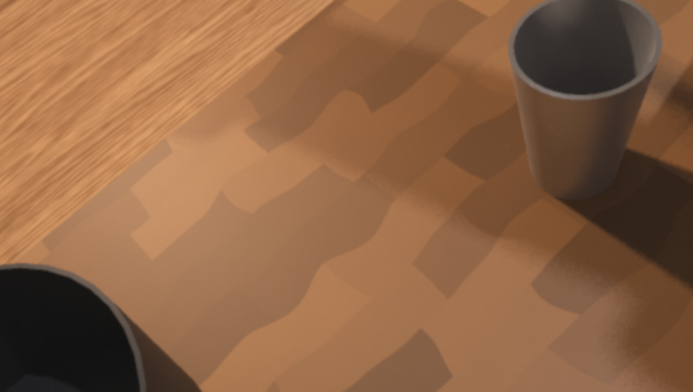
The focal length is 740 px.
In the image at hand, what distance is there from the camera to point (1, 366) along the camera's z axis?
474mm

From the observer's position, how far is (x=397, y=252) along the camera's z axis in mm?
489

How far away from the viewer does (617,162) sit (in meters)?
0.459

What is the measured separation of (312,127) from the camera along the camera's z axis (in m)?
0.565

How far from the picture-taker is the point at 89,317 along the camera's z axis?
450 millimetres

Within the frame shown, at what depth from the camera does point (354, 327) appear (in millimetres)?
466

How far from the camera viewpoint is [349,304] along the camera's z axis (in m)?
0.476

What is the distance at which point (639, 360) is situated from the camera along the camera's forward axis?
41.9 cm
